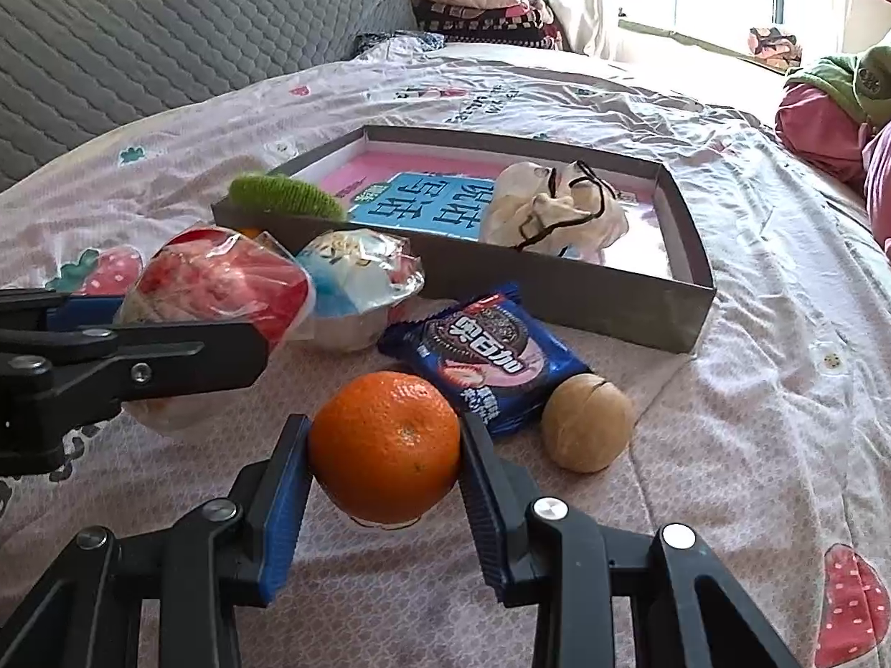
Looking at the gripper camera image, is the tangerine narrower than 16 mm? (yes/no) No.
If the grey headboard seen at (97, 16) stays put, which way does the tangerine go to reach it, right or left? Left.
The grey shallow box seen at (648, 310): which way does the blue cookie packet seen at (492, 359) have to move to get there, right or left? Right.
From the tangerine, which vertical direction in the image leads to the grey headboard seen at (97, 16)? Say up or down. Up.
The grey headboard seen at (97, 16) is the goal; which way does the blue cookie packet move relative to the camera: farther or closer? Farther.
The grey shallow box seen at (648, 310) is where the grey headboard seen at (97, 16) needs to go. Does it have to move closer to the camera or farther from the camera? Closer.
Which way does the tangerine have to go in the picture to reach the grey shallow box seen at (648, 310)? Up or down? Up.
